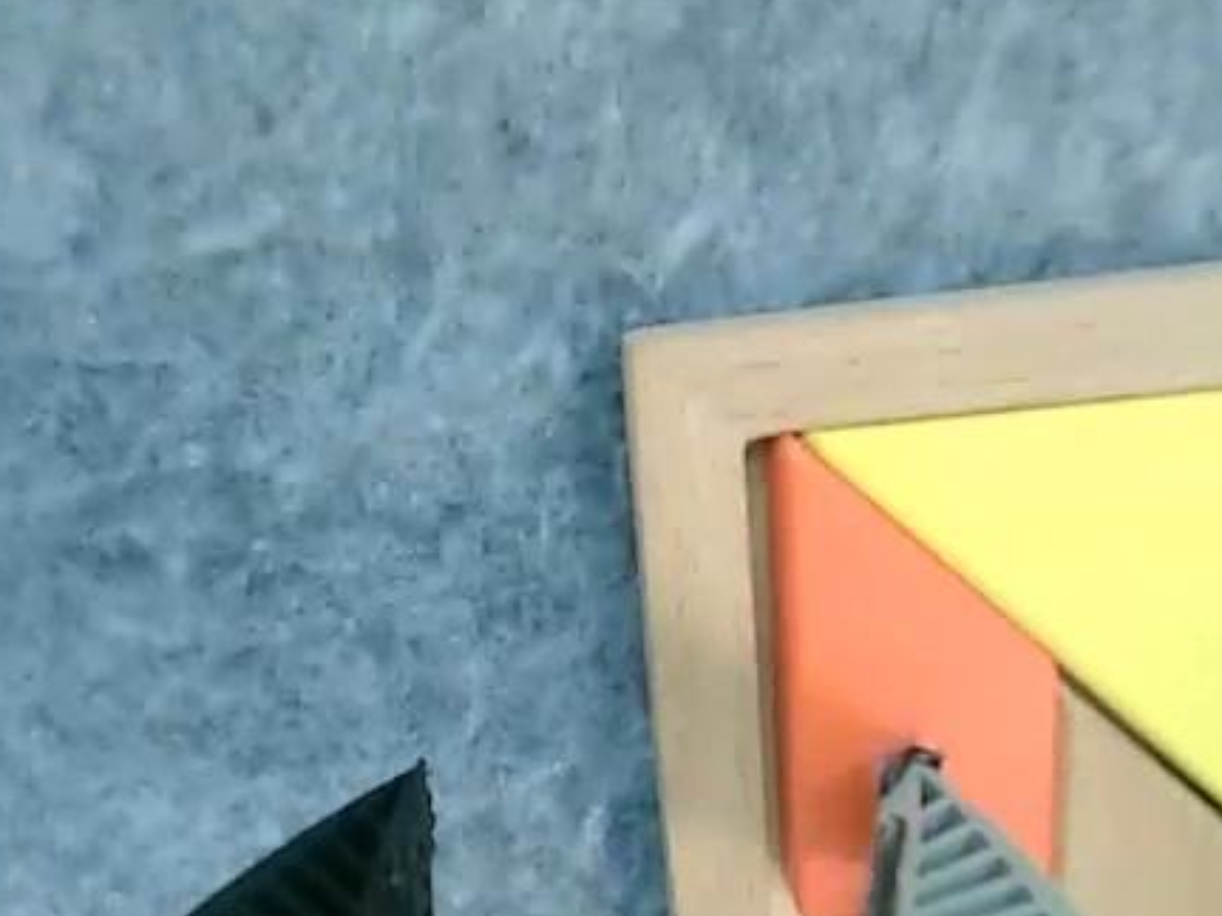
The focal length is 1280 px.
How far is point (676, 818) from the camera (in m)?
0.12
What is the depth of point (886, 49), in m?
0.11
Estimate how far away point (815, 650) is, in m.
0.12
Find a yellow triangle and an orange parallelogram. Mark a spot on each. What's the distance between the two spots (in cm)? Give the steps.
Yellow triangle: pixel (1203, 548), depth ≈ 11.4 cm
Orange parallelogram: pixel (894, 653), depth ≈ 11.8 cm
Gap across the image ≈ 2.8 cm
Depth gap = 11.8 - 11.4 = 0.4 cm
Total distance = √(gap across the image² + depth gap²) = √(2.8² + 0.4²) = 2.8 cm
